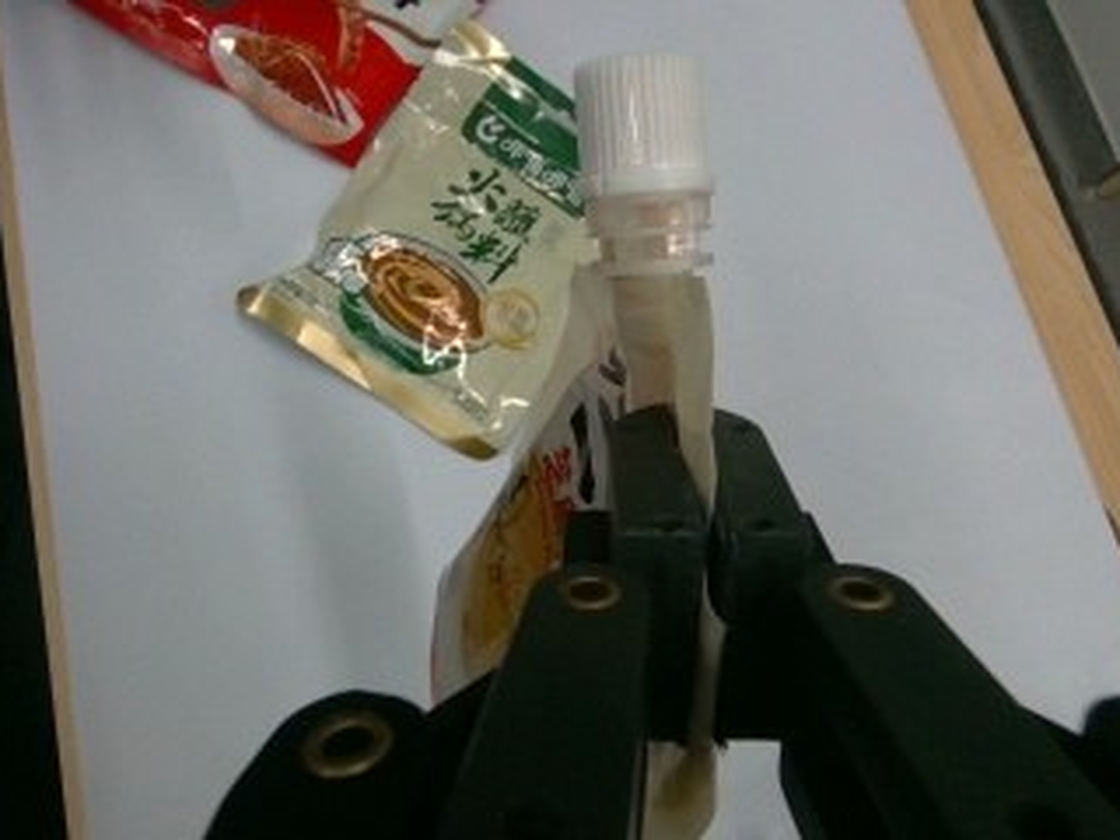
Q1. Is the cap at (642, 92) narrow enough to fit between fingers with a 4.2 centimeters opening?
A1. Yep

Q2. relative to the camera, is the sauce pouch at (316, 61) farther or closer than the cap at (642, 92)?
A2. farther

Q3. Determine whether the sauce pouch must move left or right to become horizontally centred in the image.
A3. right

